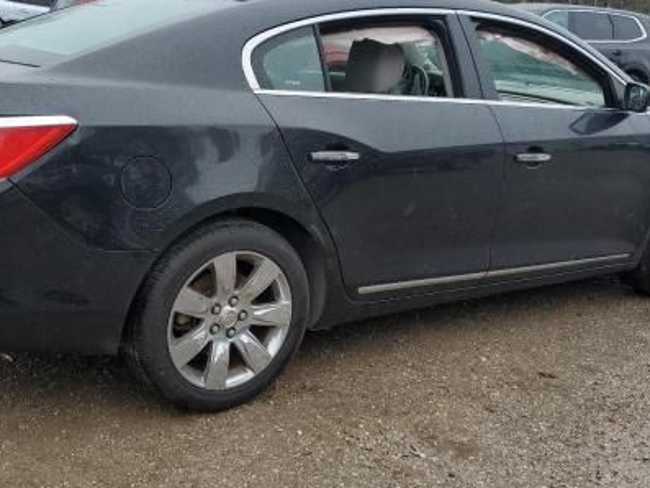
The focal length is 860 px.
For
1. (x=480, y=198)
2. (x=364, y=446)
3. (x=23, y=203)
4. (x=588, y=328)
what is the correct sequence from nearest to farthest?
(x=23, y=203) → (x=364, y=446) → (x=480, y=198) → (x=588, y=328)

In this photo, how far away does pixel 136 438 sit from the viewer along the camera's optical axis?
295 cm

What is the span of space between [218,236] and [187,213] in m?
0.16

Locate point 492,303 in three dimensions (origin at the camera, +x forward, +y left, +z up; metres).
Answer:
(4.63, -0.88, -0.31)

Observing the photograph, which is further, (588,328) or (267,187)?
(588,328)

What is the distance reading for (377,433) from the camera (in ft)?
10.4

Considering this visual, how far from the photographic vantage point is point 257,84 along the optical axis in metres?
3.11

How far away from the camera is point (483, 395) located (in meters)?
3.55

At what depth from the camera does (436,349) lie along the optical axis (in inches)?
156

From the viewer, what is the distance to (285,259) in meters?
3.15

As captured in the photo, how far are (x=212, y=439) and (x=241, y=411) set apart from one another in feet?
0.77

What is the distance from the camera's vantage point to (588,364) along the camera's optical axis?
13.0ft

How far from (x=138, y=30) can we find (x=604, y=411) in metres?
2.34

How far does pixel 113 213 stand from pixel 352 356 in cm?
147

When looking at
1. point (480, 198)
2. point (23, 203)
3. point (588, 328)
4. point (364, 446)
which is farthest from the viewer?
point (588, 328)

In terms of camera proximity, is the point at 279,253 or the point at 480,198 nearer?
the point at 279,253

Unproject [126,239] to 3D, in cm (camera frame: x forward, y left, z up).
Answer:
(276, 65, 1)

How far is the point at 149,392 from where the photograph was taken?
3.13m

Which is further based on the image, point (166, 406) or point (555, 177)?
point (555, 177)

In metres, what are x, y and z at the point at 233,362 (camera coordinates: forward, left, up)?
(3.19, 0.34, -0.44)

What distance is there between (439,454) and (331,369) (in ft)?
2.42

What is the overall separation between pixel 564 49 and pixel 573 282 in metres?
1.52

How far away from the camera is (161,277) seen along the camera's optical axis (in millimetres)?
2859
